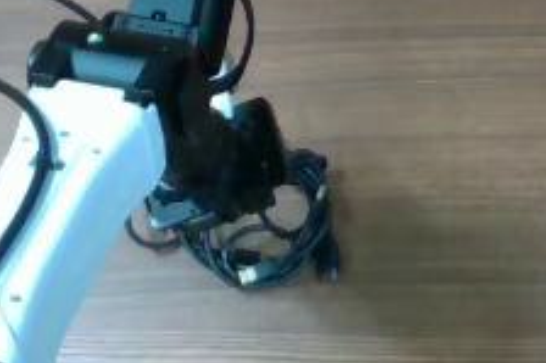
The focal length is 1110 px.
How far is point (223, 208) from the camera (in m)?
0.745
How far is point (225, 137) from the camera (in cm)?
70.2
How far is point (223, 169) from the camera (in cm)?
70.8
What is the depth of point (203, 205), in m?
0.745
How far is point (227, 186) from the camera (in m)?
0.728
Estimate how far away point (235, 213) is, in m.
0.756
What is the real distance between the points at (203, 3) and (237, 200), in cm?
13.8
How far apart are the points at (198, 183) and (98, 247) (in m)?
0.175
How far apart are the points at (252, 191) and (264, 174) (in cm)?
1.4
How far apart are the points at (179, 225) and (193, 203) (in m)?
0.019
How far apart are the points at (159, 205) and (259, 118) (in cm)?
9.0
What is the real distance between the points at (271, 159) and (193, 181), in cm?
6.3
